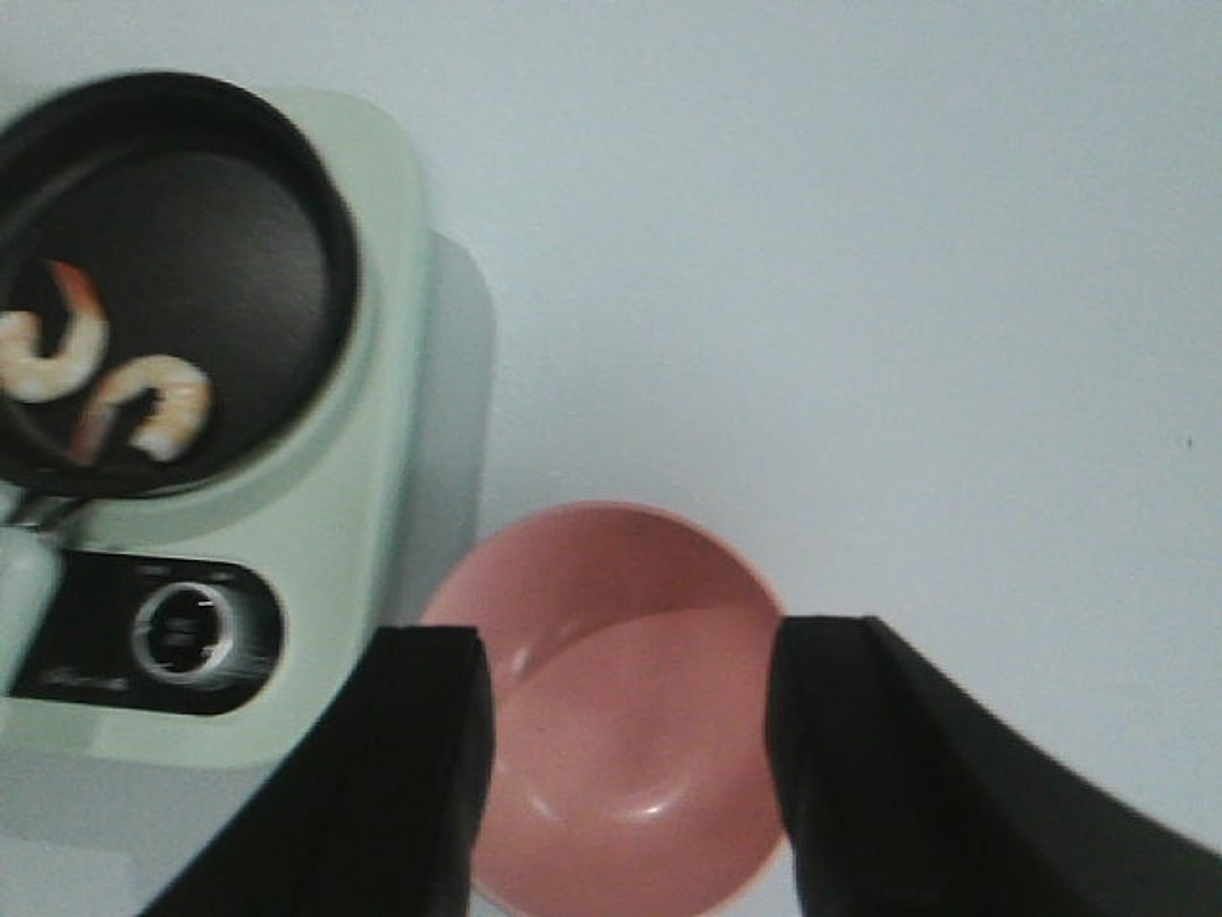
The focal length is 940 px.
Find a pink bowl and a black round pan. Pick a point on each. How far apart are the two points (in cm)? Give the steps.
Pink bowl: pixel (621, 707), depth ~ 31.9 cm
Black round pan: pixel (193, 249), depth ~ 34.5 cm
Gap across the image ~ 22.3 cm
Depth gap = 34.5 - 31.9 = 2.6 cm
Distance = sqrt(gap across the image**2 + depth gap**2) = sqrt(22.3**2 + 2.6**2) = 22.5 cm
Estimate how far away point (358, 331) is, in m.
0.333
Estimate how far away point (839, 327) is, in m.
0.375
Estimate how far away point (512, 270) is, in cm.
39.5
